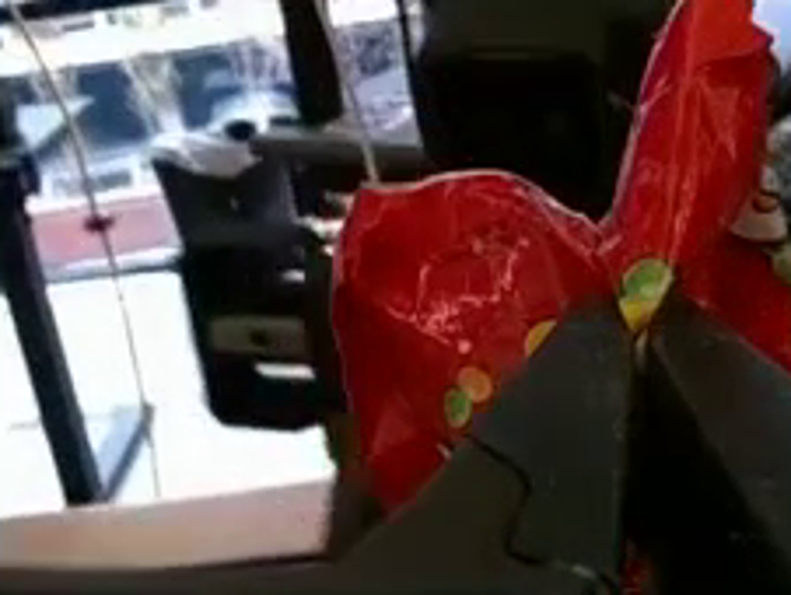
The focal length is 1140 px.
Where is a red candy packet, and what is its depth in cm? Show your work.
Location: (477, 257)
Endpoints: (334, 306), (761, 182)
Size in the image = sqrt((761 - 334)^2 + (306 - 182)^2) = 445 px
True size: about 4.8 cm
Distance = focal length * true size / size in the image = 1140 * 4.8 / 445 = 12.3 cm
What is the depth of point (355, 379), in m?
0.127
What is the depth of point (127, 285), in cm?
344.1
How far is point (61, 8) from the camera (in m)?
3.398
